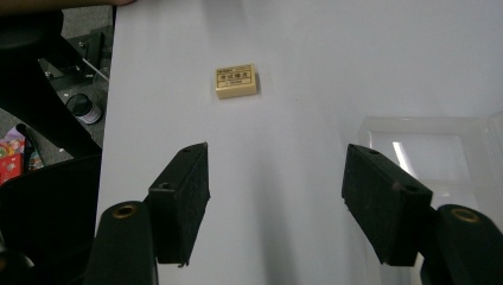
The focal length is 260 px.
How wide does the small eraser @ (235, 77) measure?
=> Roughly 31 mm.
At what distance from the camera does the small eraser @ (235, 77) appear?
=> It's 205 mm away.
